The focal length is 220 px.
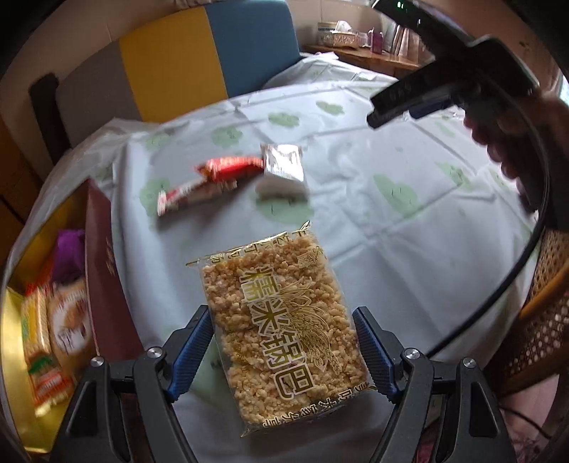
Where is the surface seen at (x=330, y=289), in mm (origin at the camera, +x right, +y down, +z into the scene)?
(25, 21, 112)

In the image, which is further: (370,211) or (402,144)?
(402,144)

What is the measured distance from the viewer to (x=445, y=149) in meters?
0.253

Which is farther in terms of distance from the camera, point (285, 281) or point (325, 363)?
point (285, 281)

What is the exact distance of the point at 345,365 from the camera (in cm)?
9.2

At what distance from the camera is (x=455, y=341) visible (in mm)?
118

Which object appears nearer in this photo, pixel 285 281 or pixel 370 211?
pixel 285 281

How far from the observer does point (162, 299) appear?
0.148 m

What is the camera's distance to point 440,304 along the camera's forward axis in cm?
13.5

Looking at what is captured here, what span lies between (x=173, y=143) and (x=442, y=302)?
39.1cm

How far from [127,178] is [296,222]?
230 millimetres

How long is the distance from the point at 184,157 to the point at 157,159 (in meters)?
0.051

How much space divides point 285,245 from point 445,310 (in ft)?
0.446

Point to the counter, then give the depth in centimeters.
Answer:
(373, 228), 17.8 centimeters

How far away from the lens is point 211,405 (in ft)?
0.355

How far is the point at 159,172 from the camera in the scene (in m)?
0.243

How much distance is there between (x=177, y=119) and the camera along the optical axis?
342 mm

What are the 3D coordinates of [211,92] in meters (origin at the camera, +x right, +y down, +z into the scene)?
(-0.295, -0.645, 0.700)

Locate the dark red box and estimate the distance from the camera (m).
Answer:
(103,285), 0.123 m
